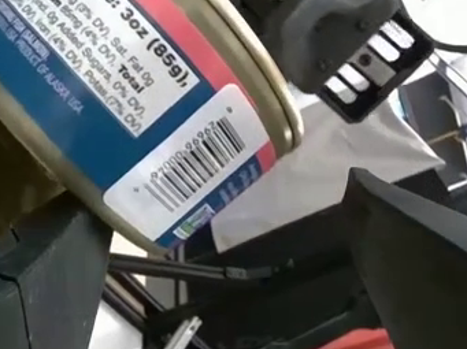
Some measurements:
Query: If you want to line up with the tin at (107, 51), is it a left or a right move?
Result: My answer: left.
